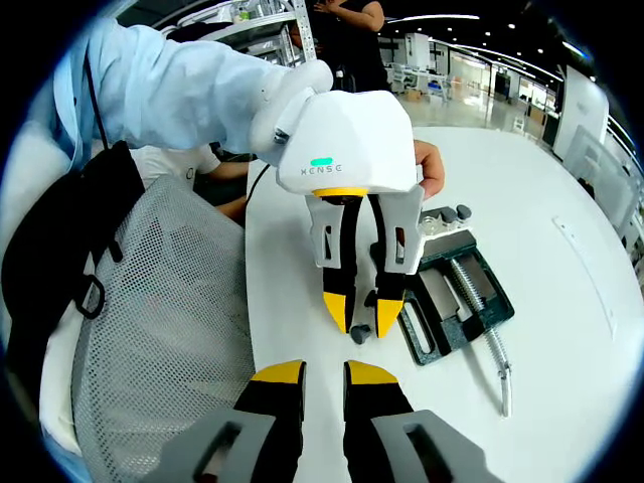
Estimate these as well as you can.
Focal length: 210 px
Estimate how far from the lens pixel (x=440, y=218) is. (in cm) 20.3
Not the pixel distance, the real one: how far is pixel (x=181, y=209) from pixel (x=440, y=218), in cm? 31.6
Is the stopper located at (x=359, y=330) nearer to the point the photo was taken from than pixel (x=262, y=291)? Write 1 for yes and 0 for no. 1
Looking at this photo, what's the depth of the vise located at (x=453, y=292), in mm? 186
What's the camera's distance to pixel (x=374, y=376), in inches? 3.3
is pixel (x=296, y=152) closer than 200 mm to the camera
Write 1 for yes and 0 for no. 1
